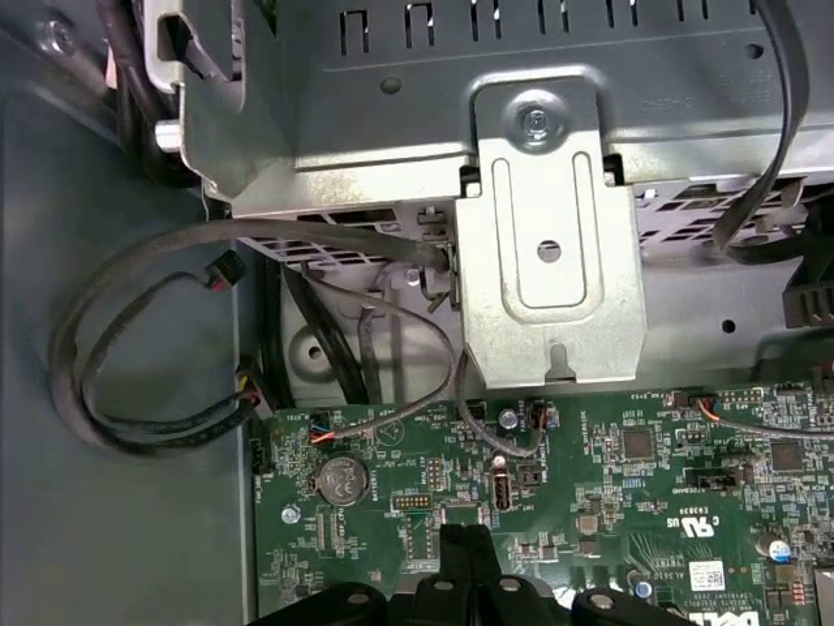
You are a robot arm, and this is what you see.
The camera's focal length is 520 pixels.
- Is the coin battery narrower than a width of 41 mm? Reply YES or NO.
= YES
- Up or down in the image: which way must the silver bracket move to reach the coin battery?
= down
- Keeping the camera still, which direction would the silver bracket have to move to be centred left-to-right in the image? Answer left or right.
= left
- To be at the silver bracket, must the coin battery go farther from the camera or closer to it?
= closer
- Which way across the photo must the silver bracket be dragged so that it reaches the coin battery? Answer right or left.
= left
